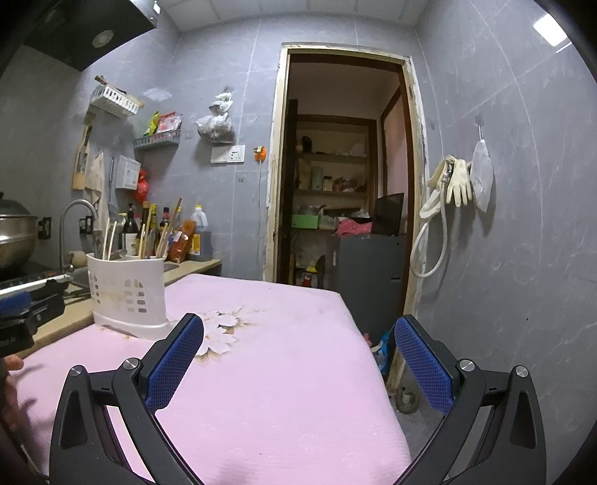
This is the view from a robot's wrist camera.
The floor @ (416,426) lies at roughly 74.5 centimetres from the camera.
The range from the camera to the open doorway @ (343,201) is 224.0 centimetres.
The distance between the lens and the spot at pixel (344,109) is 203.5 centimetres.
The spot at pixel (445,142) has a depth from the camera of 85.9 centimetres.
